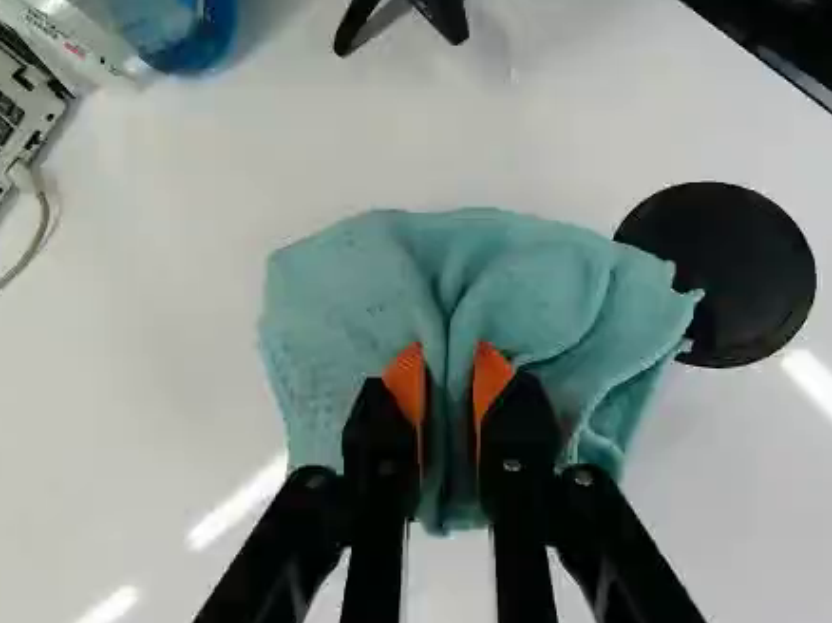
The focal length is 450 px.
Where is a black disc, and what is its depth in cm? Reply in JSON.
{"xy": [737, 247], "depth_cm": 21.1}
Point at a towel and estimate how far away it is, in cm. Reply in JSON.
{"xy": [582, 308], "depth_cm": 18.1}
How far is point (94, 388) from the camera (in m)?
0.274
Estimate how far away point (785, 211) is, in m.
0.209
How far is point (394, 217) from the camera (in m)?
0.209
